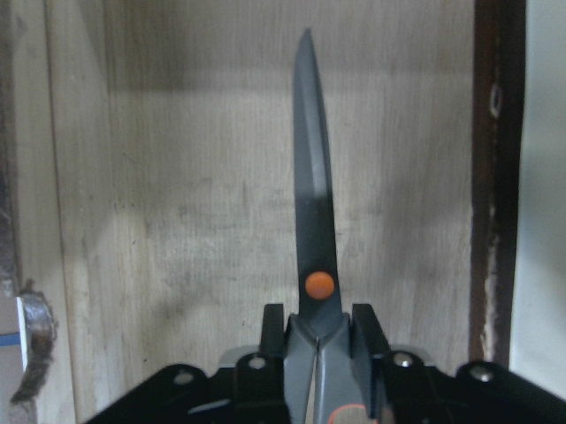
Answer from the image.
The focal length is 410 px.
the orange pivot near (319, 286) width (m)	0.010
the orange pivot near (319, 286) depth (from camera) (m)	0.141
